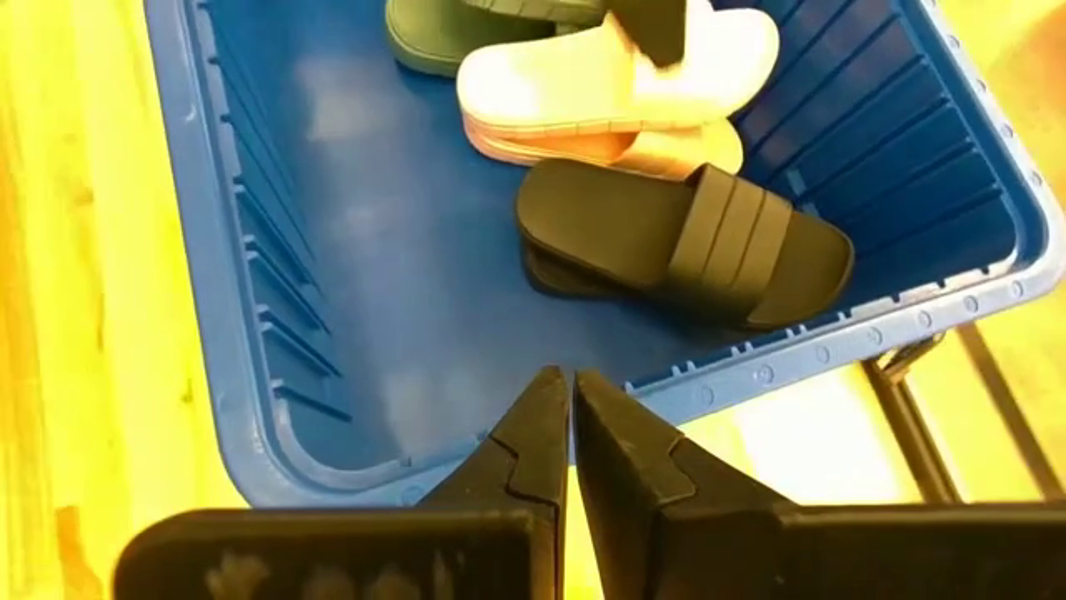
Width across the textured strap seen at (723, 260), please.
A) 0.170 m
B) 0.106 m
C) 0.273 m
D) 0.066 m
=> D) 0.066 m
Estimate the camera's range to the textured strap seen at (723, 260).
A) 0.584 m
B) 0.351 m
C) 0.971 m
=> B) 0.351 m
